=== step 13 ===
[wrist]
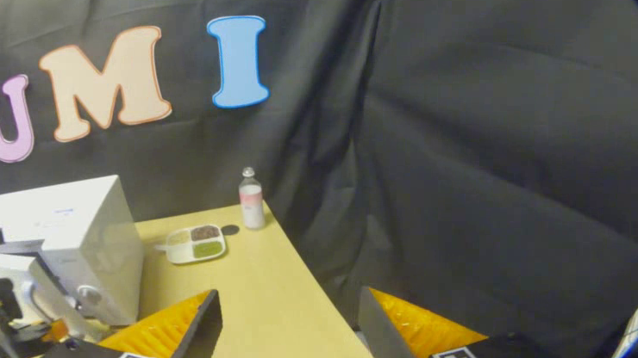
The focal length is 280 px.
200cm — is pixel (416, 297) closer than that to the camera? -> yes
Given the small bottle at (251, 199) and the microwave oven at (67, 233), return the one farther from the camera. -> small bottle
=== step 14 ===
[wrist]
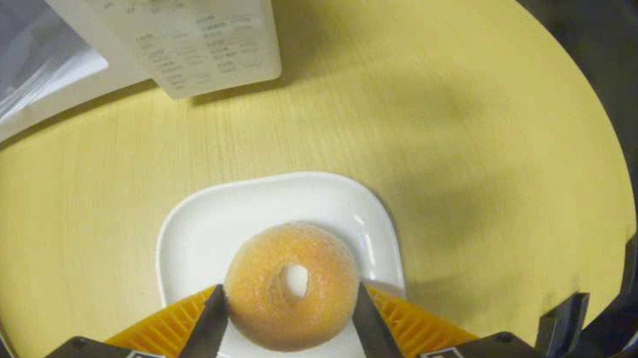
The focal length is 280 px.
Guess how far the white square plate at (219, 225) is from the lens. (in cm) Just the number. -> 17.8
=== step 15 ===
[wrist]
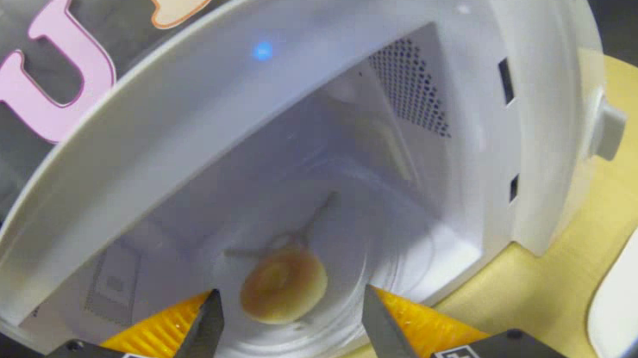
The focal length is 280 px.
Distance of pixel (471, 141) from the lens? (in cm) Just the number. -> 11.9
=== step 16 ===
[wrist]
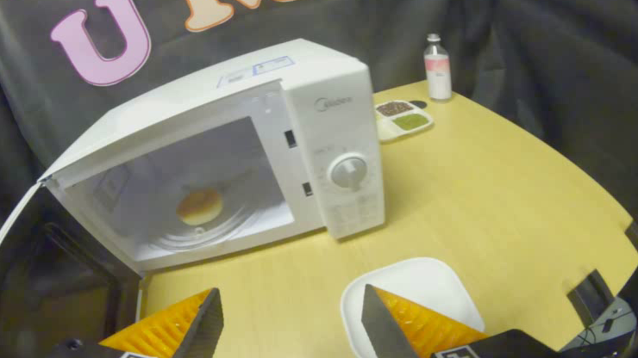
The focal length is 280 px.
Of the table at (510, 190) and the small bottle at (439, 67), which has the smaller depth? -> table
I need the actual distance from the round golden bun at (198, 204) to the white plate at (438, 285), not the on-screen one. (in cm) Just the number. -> 40.0
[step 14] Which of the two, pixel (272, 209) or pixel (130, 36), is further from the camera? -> pixel (272, 209)
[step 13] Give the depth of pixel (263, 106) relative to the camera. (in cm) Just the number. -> 78.1
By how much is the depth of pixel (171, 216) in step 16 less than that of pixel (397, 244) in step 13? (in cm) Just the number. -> 44.4
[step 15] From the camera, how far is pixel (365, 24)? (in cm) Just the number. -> 7.0
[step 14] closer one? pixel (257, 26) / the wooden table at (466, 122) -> pixel (257, 26)
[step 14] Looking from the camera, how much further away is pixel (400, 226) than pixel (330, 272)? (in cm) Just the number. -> 4.8
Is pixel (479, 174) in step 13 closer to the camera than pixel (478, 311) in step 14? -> no
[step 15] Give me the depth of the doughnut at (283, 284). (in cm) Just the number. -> 22.2
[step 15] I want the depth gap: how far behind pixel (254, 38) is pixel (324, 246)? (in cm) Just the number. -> 20.2
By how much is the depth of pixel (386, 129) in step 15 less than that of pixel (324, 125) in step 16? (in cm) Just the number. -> 7.1
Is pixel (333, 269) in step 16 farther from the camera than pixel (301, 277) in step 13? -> no
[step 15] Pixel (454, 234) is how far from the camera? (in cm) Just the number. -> 20.6
